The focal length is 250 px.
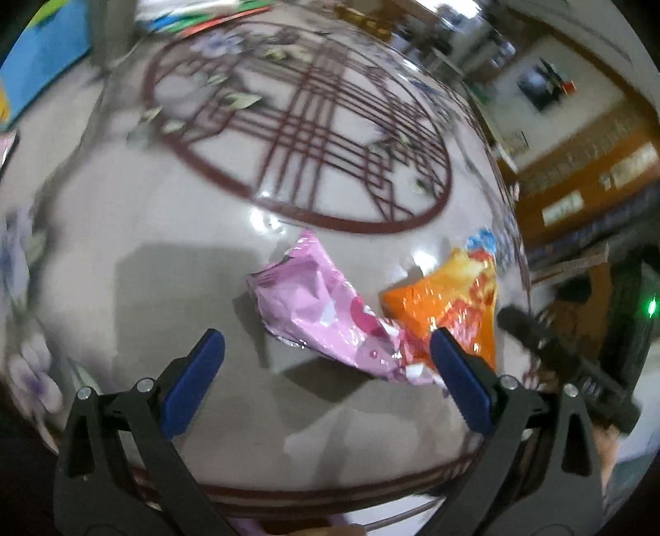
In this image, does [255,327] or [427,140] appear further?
[427,140]

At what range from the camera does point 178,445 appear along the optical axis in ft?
0.31

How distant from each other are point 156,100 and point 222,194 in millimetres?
131

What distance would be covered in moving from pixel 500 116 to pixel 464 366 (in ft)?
12.39

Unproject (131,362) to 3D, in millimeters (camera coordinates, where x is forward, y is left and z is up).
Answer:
(102, 110, -58)

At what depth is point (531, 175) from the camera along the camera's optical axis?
191.3 cm

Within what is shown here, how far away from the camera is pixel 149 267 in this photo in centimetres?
12.5

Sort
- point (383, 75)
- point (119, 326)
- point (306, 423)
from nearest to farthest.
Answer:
point (119, 326) < point (306, 423) < point (383, 75)

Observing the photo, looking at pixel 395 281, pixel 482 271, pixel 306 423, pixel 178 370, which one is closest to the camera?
pixel 178 370

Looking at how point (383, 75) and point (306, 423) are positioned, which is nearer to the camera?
point (306, 423)

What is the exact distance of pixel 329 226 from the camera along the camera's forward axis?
193 millimetres

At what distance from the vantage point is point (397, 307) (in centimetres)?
17.5

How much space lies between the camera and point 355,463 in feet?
0.45

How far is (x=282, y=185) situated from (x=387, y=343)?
135mm

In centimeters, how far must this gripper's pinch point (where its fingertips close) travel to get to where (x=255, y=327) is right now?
4.5

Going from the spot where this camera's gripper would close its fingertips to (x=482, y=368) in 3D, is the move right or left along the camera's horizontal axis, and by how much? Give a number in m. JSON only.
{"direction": "right", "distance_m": 0.056}

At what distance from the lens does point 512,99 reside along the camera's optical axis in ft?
7.22

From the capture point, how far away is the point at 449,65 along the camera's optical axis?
3023 millimetres

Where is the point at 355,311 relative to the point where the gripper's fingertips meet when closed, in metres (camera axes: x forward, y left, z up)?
(0.003, -0.015, 0.006)

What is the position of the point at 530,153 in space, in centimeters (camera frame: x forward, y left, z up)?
(196.8, -225.3, 116.8)

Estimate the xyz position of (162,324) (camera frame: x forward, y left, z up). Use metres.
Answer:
(0.119, 0.094, -0.037)

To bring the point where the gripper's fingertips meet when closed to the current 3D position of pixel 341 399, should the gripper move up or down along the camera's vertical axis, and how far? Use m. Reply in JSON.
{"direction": "down", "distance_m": 0.059}

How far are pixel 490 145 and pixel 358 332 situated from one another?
300.6cm

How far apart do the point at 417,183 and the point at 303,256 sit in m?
0.20

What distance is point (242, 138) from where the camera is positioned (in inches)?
7.30

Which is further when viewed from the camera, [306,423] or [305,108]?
[305,108]

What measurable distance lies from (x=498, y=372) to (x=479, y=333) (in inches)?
6.00
